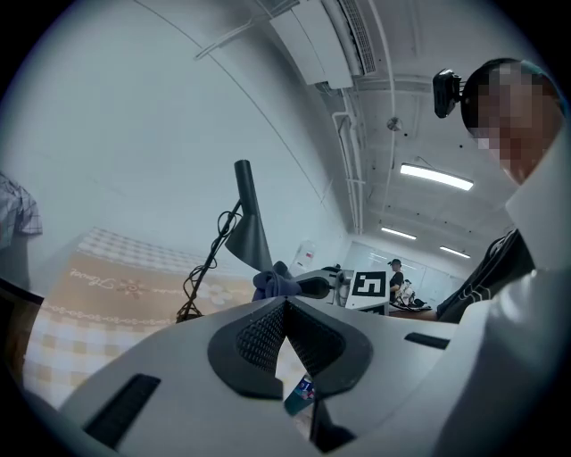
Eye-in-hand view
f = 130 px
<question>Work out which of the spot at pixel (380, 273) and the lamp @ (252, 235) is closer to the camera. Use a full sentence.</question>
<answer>From the camera's viewpoint, the closer of the spot at pixel (380, 273) and the lamp @ (252, 235) is the spot at pixel (380, 273).</answer>
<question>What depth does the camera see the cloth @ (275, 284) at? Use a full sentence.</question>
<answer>The picture puts the cloth @ (275, 284) at a depth of 9.2 in.</answer>
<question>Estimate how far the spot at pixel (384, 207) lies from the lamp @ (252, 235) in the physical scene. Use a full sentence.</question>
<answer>The estimated distance from the spot at pixel (384, 207) to the lamp @ (252, 235) is 163.2 in.</answer>
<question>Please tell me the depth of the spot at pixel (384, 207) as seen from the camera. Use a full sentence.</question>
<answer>The spot at pixel (384, 207) is at a depth of 126.4 in.</answer>
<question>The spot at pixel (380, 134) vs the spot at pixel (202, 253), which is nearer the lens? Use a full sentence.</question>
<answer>Comparing the spot at pixel (380, 134) with the spot at pixel (202, 253), the nearer to the camera is the spot at pixel (202, 253).</answer>
